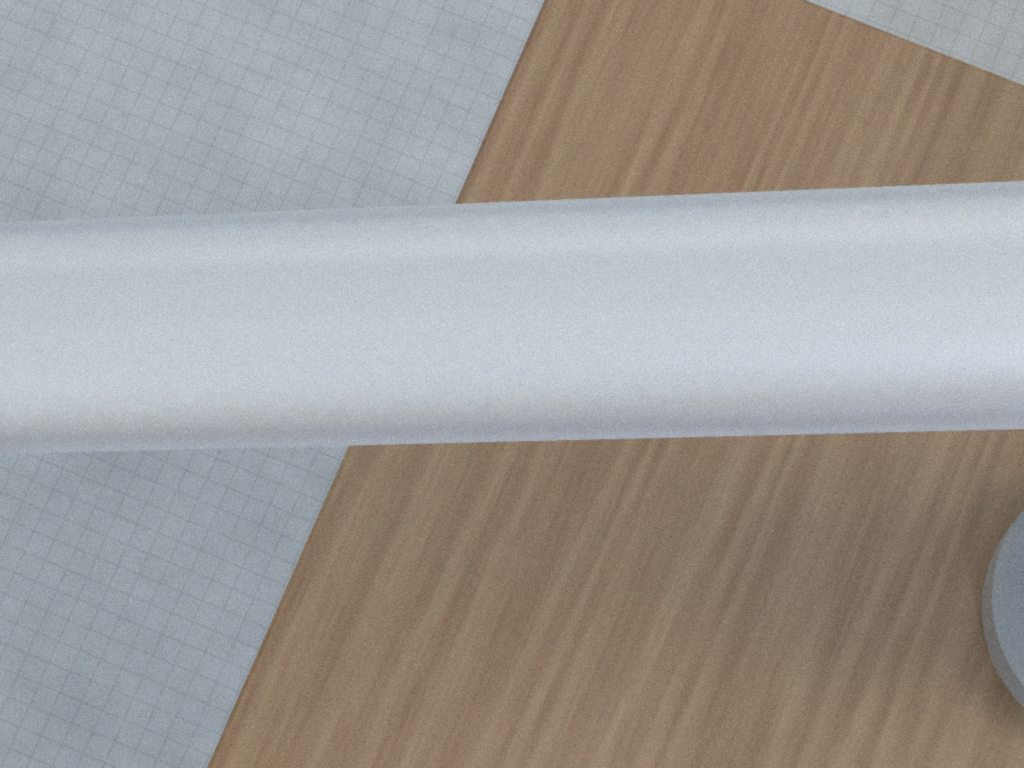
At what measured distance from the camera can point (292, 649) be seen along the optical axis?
130.0cm

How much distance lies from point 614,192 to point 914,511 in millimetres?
189

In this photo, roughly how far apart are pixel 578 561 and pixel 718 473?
7.1 centimetres

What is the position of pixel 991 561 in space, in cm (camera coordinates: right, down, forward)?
(20.1, 7.4, 130.0)

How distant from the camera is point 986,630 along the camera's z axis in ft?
4.24

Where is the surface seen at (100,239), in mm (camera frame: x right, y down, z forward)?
(-115, -40, 867)

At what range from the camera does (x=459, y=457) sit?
1.32 meters

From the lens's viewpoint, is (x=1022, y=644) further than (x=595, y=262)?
Yes

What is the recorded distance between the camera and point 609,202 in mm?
849

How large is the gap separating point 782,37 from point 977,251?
0.57 meters

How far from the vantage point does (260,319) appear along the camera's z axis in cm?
84.5

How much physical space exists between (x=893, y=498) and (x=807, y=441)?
0.143 ft

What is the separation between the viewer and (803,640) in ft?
4.27

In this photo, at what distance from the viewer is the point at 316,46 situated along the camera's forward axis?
2.29 metres

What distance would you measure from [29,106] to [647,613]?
1.10 m

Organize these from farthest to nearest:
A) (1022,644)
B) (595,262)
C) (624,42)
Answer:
(624,42) → (1022,644) → (595,262)

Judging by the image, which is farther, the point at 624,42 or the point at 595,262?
the point at 624,42

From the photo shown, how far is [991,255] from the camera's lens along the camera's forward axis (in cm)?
80.8

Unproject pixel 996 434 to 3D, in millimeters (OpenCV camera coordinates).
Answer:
(206, 22, 1324)

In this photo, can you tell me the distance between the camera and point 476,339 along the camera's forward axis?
0.83 meters

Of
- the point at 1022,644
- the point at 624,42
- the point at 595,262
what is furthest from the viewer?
the point at 624,42

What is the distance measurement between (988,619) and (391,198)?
41.21 inches
